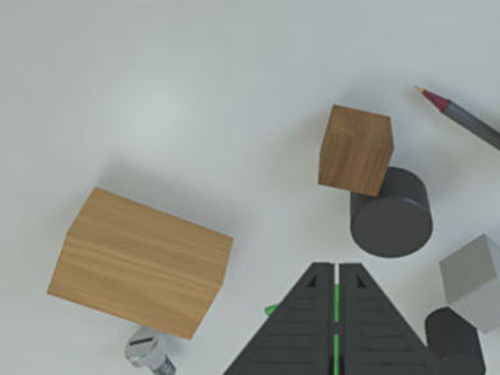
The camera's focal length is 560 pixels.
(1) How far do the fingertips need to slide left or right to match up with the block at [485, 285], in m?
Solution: 0.07 m to the right
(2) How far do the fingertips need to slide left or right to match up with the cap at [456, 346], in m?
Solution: 0.06 m to the right
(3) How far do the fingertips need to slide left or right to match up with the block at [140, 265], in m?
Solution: 0.09 m to the left
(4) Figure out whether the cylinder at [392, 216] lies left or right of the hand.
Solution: right
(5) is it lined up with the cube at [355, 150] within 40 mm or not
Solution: yes
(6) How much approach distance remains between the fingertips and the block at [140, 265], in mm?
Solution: about 87 mm
